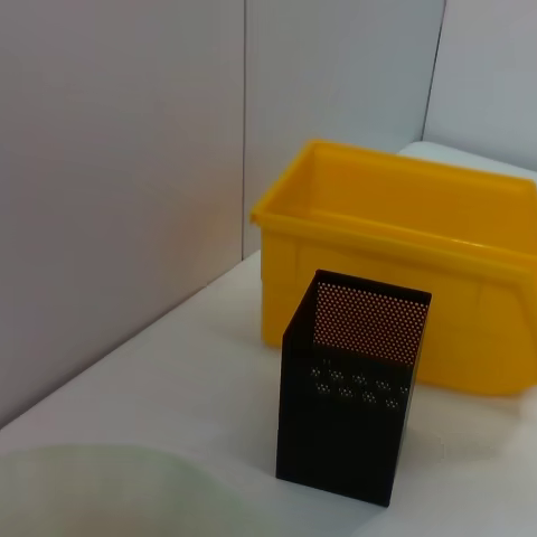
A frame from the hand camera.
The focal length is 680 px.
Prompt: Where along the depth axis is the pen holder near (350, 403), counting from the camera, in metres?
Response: Approximately 0.375 metres.

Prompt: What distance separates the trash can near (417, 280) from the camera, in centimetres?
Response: Approximately 45.2 centimetres.

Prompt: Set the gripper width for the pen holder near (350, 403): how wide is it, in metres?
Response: Approximately 0.072 metres.

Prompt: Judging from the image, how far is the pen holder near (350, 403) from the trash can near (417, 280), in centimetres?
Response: Approximately 11.1 centimetres.

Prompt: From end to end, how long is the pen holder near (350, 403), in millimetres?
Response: Approximately 130 millimetres.

